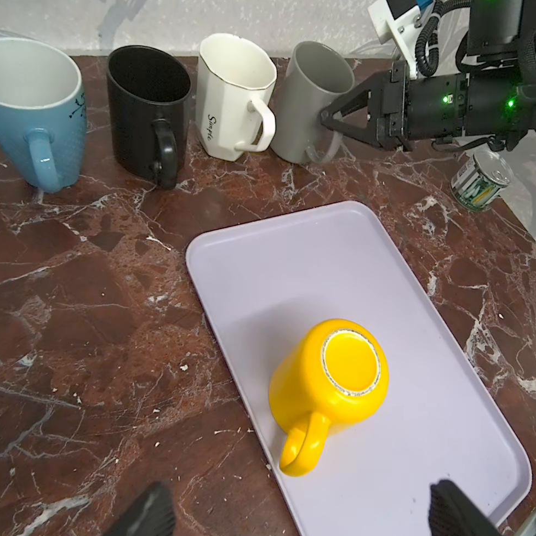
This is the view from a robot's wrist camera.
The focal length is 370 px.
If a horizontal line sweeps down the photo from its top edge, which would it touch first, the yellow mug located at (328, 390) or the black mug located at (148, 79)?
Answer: the black mug
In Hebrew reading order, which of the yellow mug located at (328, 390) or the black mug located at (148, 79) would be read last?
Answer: the black mug
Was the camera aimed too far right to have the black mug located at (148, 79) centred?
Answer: yes
